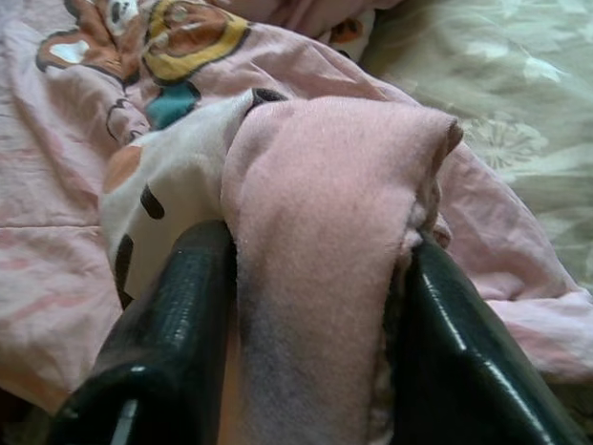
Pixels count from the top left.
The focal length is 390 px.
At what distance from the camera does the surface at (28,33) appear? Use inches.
16.5
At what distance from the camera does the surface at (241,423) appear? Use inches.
2.8
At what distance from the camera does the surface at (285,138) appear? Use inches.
3.2
